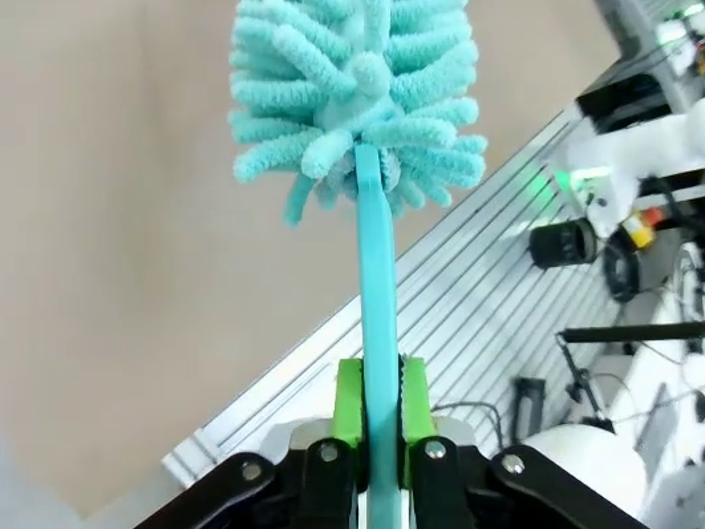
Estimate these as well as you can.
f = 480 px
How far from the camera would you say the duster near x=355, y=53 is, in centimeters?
10.7 centimeters.
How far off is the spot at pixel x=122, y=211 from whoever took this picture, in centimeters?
About 35.6 centimeters.
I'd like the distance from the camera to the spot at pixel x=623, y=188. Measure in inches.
The camera is 33.8 inches from the spot at pixel x=623, y=188.
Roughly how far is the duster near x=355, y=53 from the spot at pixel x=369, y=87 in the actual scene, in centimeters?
That's roughly 1.0 centimeters.
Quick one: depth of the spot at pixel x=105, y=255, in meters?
That's 0.346 meters.
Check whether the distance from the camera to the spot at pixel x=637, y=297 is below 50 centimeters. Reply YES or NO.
NO
